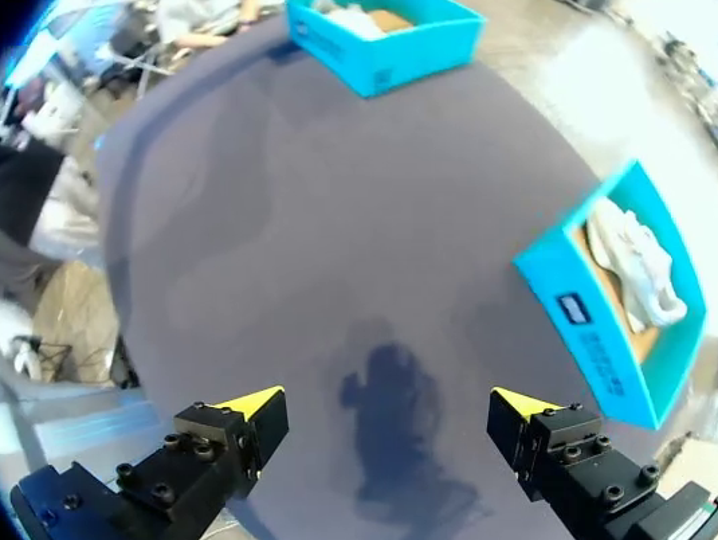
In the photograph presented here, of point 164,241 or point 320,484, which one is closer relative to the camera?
point 320,484

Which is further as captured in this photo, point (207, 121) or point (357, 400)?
point (207, 121)

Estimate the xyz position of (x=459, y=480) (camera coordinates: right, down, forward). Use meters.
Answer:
(0.146, 0.320, 0.323)

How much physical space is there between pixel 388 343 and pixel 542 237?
0.30 metres

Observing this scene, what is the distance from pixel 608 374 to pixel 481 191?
1.191ft

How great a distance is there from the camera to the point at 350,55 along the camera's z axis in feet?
1.33

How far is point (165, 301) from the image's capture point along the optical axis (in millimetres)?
408

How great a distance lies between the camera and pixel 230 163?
461mm

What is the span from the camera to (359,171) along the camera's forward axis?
1.446 ft

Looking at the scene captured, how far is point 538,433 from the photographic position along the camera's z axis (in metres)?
0.06

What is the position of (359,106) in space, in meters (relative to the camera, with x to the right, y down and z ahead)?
(-0.007, -0.312, 0.476)

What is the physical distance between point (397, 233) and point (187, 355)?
39.0cm

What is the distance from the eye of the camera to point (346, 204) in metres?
0.43

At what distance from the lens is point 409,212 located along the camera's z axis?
42.0 centimetres

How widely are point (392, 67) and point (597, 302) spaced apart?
51.1cm

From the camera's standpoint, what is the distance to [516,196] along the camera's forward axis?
421 mm

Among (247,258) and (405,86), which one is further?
(405,86)

